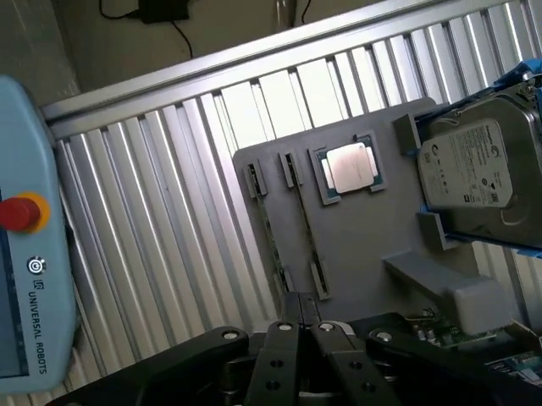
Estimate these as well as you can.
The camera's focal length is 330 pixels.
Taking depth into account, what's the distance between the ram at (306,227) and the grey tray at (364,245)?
Approximately 6.2 centimeters.
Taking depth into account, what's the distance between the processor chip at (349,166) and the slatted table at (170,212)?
Approximately 18.4 centimeters.
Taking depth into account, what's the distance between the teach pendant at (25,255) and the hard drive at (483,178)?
Approximately 38.5 centimeters.
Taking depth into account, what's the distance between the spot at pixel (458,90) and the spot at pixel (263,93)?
Approximately 19.7 centimeters.
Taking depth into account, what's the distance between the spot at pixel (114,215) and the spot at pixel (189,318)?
Approximately 13.1 centimeters.
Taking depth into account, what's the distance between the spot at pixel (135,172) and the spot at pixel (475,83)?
Approximately 35.7 centimeters.
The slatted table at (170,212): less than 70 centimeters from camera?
Yes
